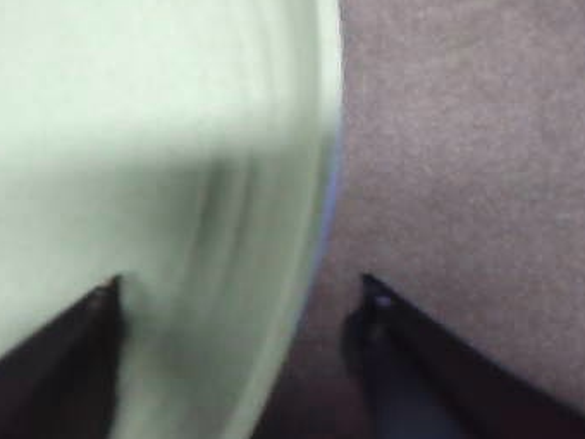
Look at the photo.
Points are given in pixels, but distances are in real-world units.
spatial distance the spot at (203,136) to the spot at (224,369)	43mm
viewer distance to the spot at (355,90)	280mm
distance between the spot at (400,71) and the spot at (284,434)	130mm
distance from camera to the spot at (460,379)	98mm
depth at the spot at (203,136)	136mm
